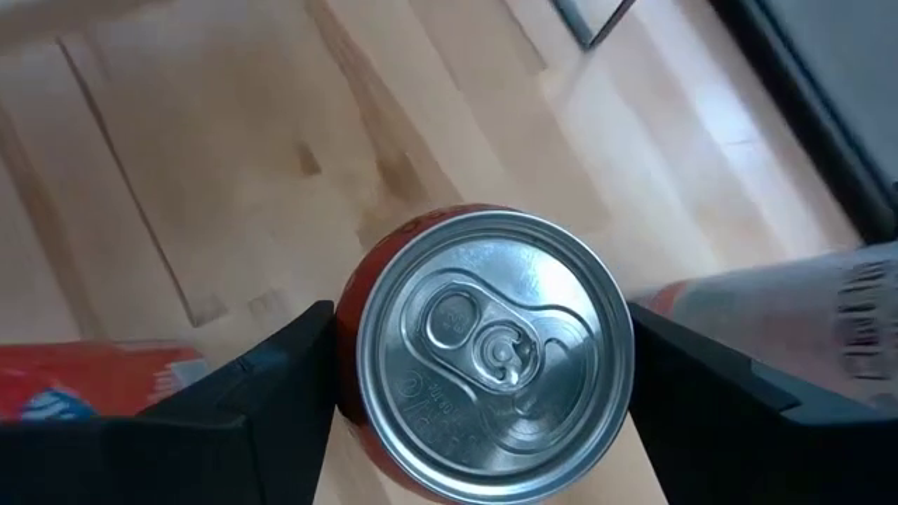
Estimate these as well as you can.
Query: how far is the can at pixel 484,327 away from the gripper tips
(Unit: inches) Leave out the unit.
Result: 0.7
